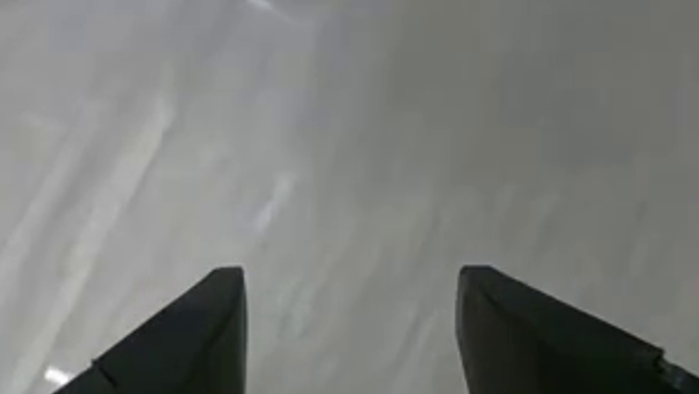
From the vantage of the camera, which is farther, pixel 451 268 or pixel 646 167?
pixel 646 167

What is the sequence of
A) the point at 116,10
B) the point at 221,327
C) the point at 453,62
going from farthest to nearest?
the point at 453,62 > the point at 116,10 > the point at 221,327

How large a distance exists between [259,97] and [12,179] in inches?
2.89

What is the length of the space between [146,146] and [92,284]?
4.2 cm

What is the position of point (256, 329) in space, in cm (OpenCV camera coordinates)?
(-2.6, 3.6, 20.6)

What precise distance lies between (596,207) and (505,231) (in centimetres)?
3.2

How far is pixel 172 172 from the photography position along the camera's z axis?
21.2 centimetres

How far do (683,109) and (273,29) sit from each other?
138 millimetres

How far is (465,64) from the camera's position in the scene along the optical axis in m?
0.244

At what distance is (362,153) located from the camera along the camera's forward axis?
0.746 feet

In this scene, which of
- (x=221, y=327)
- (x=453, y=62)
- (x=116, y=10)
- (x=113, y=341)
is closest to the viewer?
(x=221, y=327)

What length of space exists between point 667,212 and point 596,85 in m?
0.046

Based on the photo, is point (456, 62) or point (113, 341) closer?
point (113, 341)

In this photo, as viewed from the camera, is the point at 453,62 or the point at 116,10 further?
the point at 453,62

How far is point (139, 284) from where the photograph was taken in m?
0.201

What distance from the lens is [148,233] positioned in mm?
206

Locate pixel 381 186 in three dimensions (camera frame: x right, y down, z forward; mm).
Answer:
(9, -3, 226)

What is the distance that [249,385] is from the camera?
0.663 feet

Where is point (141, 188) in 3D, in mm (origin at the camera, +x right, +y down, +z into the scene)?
(-58, -2, 208)

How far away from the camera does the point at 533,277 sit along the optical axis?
23.0 cm

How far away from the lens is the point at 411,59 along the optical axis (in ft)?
0.786

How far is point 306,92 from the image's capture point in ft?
0.748

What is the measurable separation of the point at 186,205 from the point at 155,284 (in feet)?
0.078
